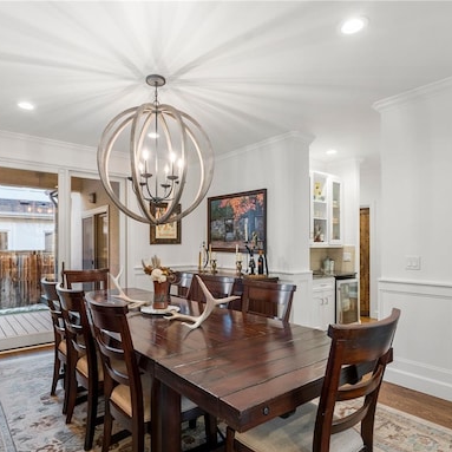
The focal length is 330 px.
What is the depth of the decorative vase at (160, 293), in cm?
242.2
